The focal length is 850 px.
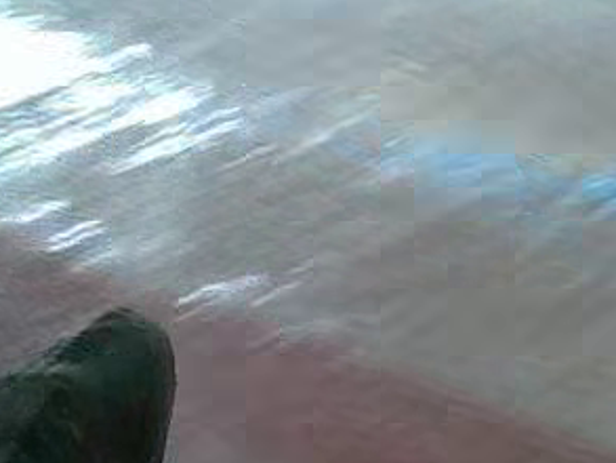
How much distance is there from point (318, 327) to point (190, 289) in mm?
42

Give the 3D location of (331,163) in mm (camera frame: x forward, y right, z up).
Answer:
(200, 6, 16)

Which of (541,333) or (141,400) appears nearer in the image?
(141,400)

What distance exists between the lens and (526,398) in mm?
183

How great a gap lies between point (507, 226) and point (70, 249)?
0.128m

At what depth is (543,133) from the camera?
0.184 metres

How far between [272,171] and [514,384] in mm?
76

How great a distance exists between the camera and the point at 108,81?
230 millimetres

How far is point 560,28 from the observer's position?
0.211m

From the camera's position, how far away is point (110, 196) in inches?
8.99

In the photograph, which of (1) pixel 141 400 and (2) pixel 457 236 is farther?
(2) pixel 457 236

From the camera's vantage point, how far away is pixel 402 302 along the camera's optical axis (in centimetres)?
19.0

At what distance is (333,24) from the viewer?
0.215 meters

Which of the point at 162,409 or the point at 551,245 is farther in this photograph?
the point at 551,245

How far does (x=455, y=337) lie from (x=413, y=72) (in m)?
0.062

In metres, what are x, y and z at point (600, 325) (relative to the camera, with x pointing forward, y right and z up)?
(0.175, 0.062, -0.020)

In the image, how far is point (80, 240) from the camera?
24.3 cm

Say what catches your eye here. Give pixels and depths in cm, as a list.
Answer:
- bubble wrap (402, 133): 19.5 cm
